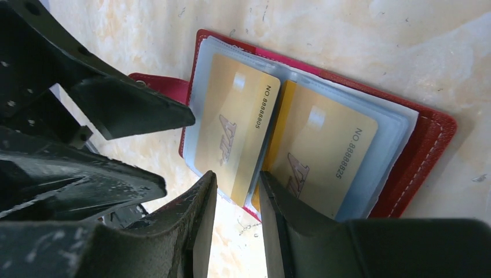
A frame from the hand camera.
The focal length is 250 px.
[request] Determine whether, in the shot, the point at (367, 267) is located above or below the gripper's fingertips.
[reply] below
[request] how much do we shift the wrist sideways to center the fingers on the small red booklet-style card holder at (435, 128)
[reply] right: 0.075 meters
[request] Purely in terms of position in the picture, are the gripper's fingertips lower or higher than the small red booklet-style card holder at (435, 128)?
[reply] lower
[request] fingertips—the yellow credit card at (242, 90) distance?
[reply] 0.050 meters
